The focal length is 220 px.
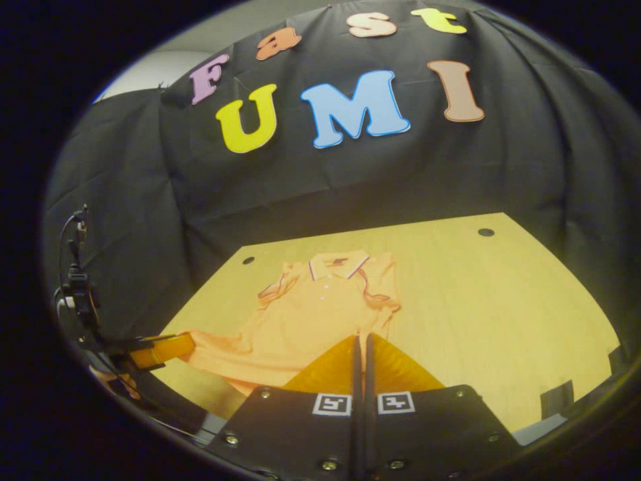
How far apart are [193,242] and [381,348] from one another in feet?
3.91

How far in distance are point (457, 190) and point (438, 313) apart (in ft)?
1.68

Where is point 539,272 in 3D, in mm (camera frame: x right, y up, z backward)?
(480, -81, -277)

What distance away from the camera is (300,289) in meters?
0.52

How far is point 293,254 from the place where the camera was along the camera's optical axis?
0.72 metres

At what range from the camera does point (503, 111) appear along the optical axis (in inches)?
15.02

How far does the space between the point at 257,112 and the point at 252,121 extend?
0.150 ft

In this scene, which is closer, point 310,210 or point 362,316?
point 362,316

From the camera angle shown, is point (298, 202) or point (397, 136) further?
point (298, 202)

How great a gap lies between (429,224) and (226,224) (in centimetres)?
89.3

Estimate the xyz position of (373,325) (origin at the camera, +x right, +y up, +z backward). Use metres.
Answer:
(0.092, -0.177, -0.356)

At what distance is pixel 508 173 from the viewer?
0.48 m

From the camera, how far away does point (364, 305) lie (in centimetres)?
41.0

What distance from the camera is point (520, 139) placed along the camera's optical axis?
39.3 cm

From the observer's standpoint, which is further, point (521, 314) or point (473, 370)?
point (521, 314)

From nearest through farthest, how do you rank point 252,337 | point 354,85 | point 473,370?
point 473,370 < point 252,337 < point 354,85

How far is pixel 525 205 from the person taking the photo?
474mm

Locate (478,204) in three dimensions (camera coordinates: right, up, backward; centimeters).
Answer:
(54.7, 15.4, -59.1)

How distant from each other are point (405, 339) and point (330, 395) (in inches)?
11.91

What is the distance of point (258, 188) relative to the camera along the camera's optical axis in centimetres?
84.0

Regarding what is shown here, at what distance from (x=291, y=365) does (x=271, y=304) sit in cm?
20.0

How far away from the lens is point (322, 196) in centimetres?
77.7

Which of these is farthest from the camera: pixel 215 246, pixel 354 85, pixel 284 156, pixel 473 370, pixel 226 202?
pixel 215 246
